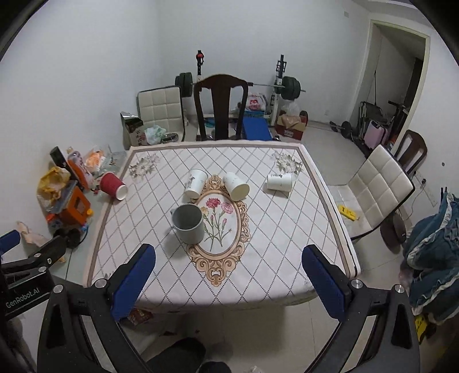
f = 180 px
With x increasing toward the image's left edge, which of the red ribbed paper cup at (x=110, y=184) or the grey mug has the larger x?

the red ribbed paper cup

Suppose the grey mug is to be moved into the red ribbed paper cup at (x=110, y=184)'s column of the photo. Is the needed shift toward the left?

yes

